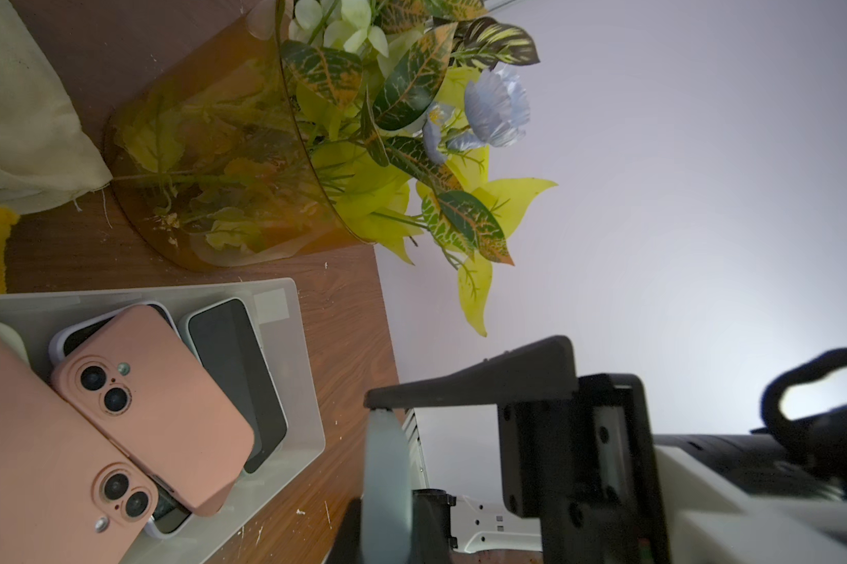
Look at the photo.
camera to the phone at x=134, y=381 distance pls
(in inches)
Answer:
8.8in
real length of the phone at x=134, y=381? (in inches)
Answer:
5.8in
